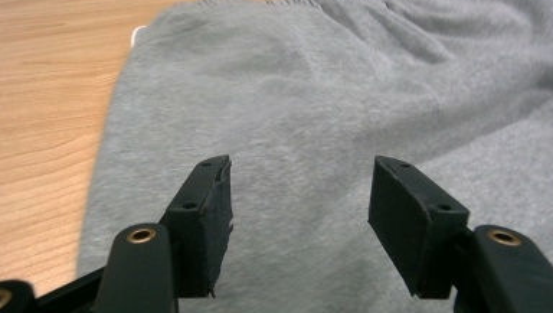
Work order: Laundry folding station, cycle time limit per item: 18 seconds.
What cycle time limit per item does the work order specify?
The work order specifies a limit of 18 seconds per item.
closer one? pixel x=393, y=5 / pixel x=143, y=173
pixel x=143, y=173
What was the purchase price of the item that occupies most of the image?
The photo cannot show its price.
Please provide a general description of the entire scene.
A piece of grey fabric lies spread over a surface with a light wood grain, with folds and wrinkles towards the upper right. Two black gripper fingers extend into view from the lower left and lower right. A small part of a white object is visible at the upper left edge of the fabric.
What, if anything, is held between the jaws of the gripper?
Nothing appears to be held.
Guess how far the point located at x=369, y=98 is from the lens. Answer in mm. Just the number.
194
